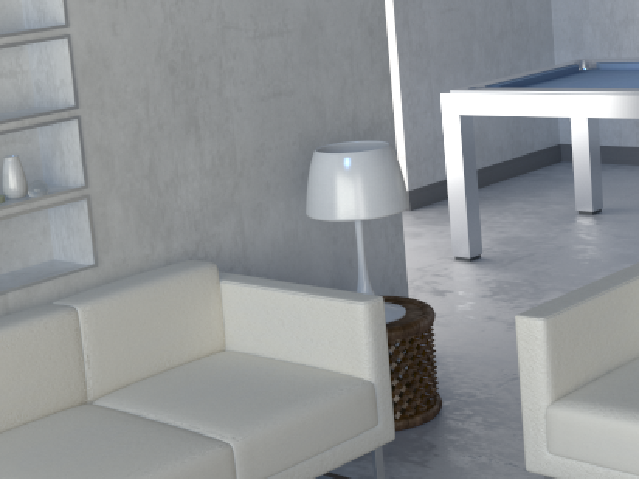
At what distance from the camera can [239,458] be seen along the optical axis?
364cm

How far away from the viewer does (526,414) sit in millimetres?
3785

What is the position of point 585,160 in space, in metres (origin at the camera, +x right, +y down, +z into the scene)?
(1.39, -0.42, 7.47)

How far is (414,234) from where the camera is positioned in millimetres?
7428

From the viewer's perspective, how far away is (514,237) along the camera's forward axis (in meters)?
7.17

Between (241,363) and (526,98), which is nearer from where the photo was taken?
(241,363)

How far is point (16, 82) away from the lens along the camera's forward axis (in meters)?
4.25

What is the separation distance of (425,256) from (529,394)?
3.19 m

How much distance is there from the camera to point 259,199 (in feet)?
15.8

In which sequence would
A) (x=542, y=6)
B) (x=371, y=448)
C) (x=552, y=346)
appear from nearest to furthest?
(x=552, y=346), (x=371, y=448), (x=542, y=6)

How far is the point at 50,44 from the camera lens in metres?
4.19

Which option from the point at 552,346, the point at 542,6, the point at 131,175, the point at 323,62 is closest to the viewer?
the point at 552,346

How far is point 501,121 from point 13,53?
486 centimetres

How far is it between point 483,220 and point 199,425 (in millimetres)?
4109

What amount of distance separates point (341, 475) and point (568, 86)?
3.01 m

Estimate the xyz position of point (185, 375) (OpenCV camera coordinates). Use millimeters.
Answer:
(-403, 410, 4132)

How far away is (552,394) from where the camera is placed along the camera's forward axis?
374 centimetres

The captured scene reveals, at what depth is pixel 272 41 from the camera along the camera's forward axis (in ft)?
15.7

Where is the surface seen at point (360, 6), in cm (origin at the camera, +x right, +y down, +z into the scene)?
(15, -86, 511)

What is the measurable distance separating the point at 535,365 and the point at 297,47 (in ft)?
5.45

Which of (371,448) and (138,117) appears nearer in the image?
(371,448)

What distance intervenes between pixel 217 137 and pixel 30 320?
108 cm

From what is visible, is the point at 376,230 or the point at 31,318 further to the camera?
the point at 376,230
